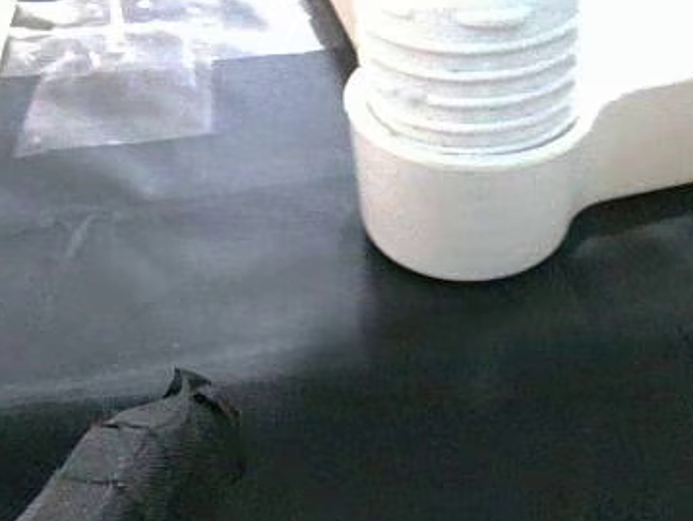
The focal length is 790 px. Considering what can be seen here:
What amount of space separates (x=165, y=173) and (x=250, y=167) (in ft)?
0.09

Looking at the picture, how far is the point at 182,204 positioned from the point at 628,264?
0.443 ft

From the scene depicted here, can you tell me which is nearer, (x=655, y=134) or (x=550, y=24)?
(x=550, y=24)

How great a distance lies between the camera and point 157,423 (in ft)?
0.29

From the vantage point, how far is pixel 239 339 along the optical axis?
20.7 cm

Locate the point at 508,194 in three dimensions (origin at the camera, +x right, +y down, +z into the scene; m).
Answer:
(0.041, -0.016, 0.200)

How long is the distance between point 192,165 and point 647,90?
0.14 meters

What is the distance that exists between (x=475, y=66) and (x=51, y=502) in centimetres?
13.8

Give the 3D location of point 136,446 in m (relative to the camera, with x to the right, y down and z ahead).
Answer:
(-0.021, 0.019, 0.081)

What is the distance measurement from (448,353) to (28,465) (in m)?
0.11

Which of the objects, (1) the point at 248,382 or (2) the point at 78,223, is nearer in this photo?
(1) the point at 248,382

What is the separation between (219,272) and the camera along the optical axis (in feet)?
0.75

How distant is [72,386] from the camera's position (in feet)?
0.65

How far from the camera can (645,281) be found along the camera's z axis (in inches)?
8.32

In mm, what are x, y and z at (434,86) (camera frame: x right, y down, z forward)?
(21, -40, 187)

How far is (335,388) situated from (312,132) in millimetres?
109

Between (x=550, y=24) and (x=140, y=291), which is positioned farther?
(x=140, y=291)

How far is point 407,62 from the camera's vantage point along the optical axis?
0.19 metres

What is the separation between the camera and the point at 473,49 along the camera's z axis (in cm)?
17.6

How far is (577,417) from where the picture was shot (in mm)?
207

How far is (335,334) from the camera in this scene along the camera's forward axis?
20.7 centimetres
